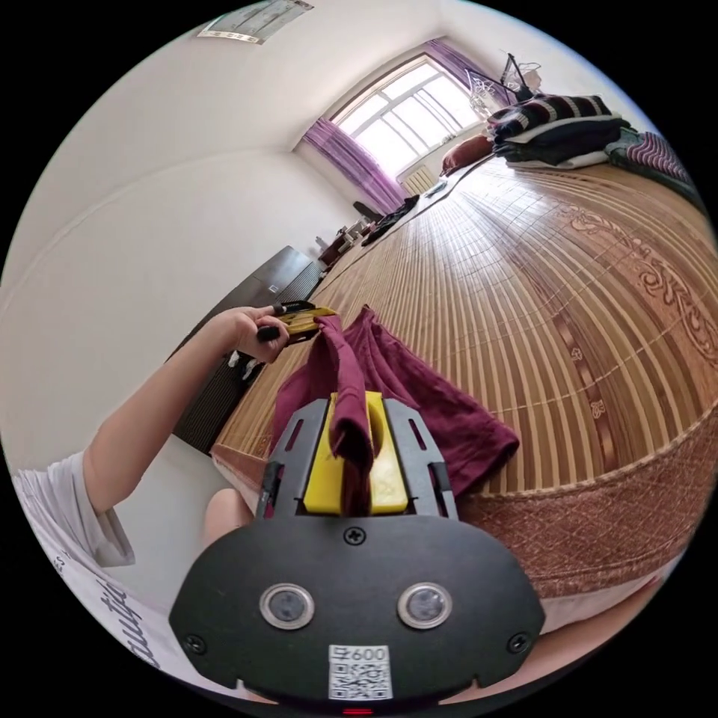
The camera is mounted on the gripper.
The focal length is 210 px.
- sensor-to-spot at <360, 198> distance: 3.38 metres
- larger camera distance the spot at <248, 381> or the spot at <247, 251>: the spot at <247, 251>
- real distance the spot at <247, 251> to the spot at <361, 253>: 1.45 metres
